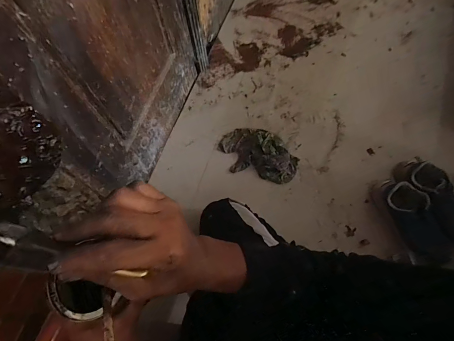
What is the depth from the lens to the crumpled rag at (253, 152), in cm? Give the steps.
Edge pixels: (217, 144), (298, 163)
Actual span across the line of sight ≈ 27.5 cm
Span in the image = √((298 - 217)² + (163 - 144)²) = 83 px
Focal length ≈ 300 px
Depth = focal length × actual span / span in the image = 300 × 27.5 / 83 = 99.4 cm
